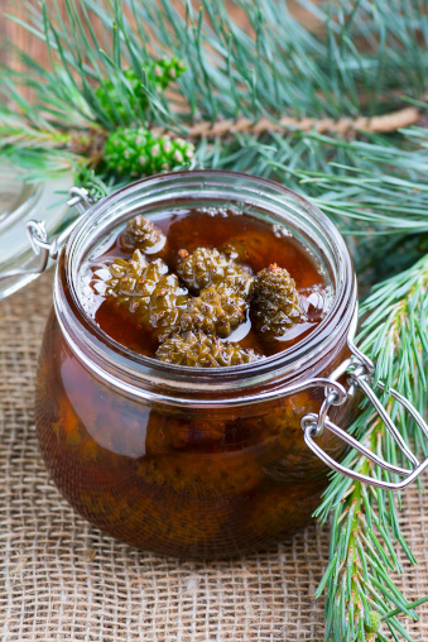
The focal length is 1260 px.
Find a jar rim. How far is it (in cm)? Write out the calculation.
Pixel: (178, 374)
Edge pixels: (57, 306), (352, 273)
Span in pixels = sqrt((352 - 57)^2 + (306 - 273)^2) = 297 px
Real span: about 9.4 cm
Distance = focal length * real span / span in pixels = 1260 * 9.4 / 297 = 39.9 cm
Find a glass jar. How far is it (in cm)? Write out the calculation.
Pixel: (191, 415)
Edge pixels: (168, 551), (221, 172)
Span in pixels = sqrt((221 - 168)^2 + (551 - 172)^2) = 383 px
Real span: about 12.3 cm
Distance = focal length * real span / span in pixels = 1260 * 12.3 / 383 = 40.5 cm
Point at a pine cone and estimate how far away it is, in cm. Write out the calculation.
Pixel: (203, 351)
Edge pixels: (158, 348), (259, 357)
Span in pixels = sqrt((259 - 158)^2 + (357 - 348)^2) = 101 px
Real span: about 3.1 cm
Distance = focal length * real span / span in pixels = 1260 * 3.1 / 101 = 38.7 cm
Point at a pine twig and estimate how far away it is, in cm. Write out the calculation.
Pixel: (304, 125)
Edge pixels: (155, 130), (418, 120)
Span in pixels = sqrt((418 - 155)^2 + (130 - 120)^2) = 263 px
Real span: about 11.4 cm
Distance = focal length * real span / span in pixels = 1260 * 11.4 / 263 = 54.6 cm
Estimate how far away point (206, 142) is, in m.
0.516
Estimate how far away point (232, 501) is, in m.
0.407
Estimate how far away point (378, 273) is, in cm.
53.2
